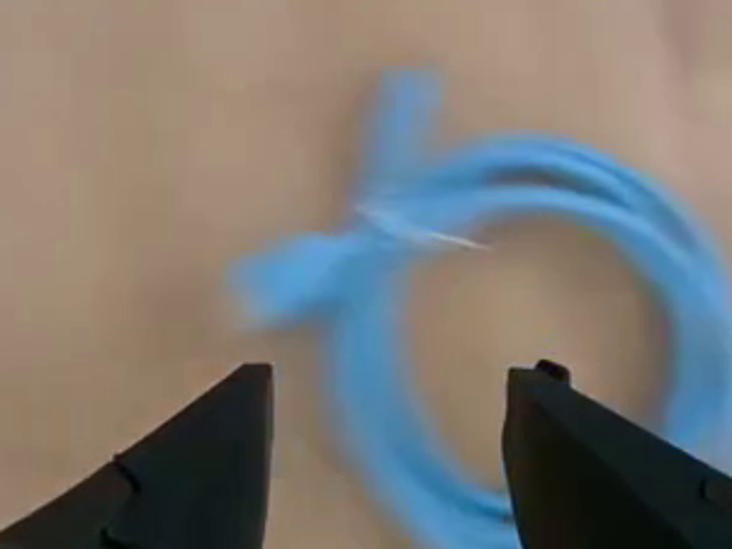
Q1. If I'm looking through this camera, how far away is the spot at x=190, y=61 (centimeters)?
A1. The camera is 24.3 cm from the spot at x=190, y=61.

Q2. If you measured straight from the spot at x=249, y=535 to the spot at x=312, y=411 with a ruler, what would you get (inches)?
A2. I'd say 6.2 in.

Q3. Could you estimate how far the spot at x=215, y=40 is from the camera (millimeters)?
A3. That's 246 mm.

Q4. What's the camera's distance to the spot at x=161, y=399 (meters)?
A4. 0.231 m or so.

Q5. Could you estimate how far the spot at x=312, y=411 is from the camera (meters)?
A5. It's about 0.245 m away.

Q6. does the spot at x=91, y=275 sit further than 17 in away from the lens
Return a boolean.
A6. False

